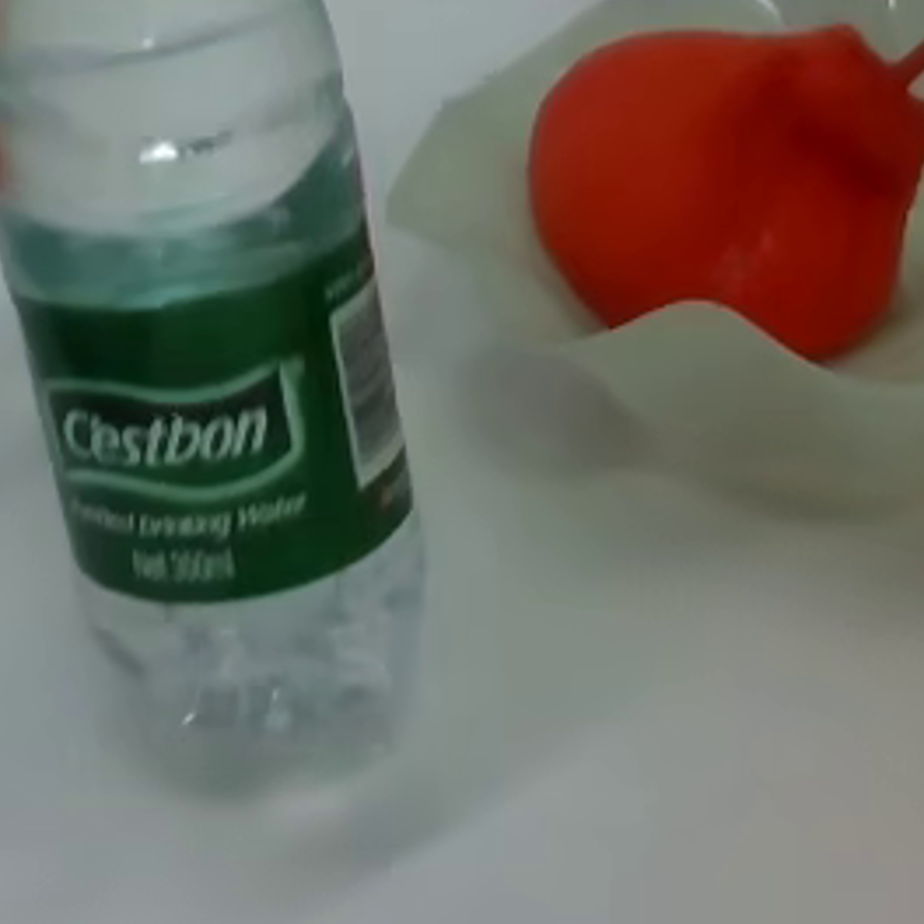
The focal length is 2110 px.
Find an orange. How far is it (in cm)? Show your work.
Pixel: (733, 183)
Opposite edges: (534, 144), (910, 206)
Apparent size = sqrt((910 - 534)^2 + (206 - 144)^2) = 381 px
Real size: about 8.3 cm
Distance = focal length * real size / apparent size = 2110 * 8.3 / 381 = 46.0 cm
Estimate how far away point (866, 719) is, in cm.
37.1
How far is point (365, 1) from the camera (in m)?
0.782
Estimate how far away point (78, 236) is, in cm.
33.3
